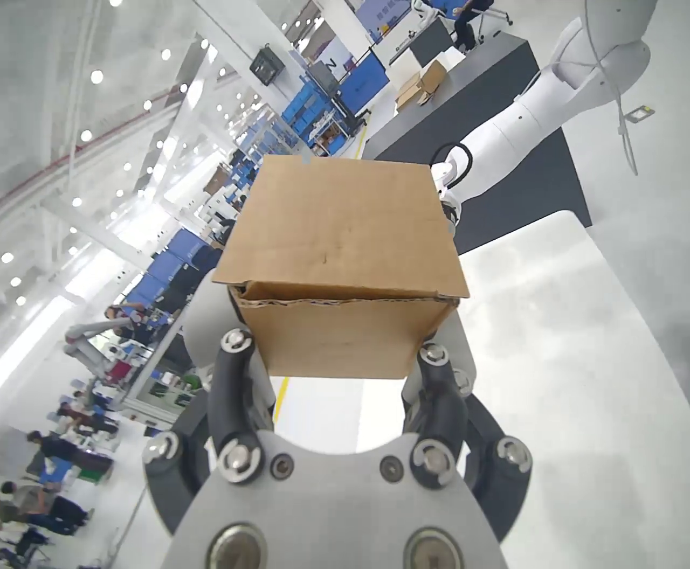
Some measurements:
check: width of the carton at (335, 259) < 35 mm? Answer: No.
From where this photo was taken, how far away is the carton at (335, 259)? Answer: 85 mm.
